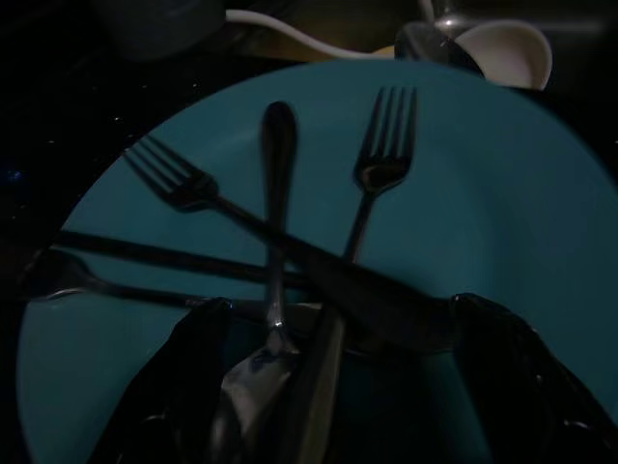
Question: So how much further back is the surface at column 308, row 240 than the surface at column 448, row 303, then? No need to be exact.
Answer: 2 inches

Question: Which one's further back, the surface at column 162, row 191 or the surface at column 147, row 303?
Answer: the surface at column 162, row 191

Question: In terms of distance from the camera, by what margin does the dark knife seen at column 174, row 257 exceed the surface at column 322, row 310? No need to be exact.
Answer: 2 inches

